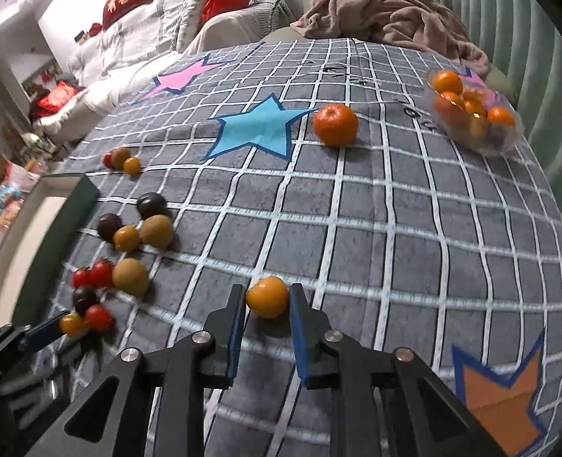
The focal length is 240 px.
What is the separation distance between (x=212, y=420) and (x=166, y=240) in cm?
12.3

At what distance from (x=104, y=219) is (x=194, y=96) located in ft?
0.807

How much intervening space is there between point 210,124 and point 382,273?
0.217 meters

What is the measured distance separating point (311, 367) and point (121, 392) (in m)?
0.057

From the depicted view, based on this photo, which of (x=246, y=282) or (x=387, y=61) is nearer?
(x=246, y=282)

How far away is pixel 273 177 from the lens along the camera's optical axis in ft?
0.608

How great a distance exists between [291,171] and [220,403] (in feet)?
0.557

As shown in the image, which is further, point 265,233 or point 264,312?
point 265,233

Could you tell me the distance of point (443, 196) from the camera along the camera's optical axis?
153mm

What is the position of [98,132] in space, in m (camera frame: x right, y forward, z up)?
(-0.350, 0.334, 0.190)

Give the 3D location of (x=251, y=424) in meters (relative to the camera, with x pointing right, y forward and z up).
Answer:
(-0.013, 0.094, -0.103)

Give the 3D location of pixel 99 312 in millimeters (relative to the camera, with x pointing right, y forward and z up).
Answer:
(-128, 125, -60)

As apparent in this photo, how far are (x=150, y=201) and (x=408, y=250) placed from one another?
0.189 metres

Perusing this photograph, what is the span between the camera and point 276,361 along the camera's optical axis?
4.47 inches

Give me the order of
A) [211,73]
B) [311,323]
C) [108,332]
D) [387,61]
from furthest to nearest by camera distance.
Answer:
1. [211,73]
2. [387,61]
3. [108,332]
4. [311,323]

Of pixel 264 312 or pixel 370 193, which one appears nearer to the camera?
pixel 264 312

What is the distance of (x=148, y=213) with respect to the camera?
0.165m

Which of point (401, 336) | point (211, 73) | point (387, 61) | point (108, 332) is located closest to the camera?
point (401, 336)

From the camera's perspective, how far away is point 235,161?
204 millimetres

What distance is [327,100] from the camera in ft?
0.794

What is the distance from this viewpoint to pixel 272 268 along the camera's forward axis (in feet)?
0.473

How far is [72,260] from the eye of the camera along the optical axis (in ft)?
0.566

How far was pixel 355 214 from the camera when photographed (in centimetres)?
15.5
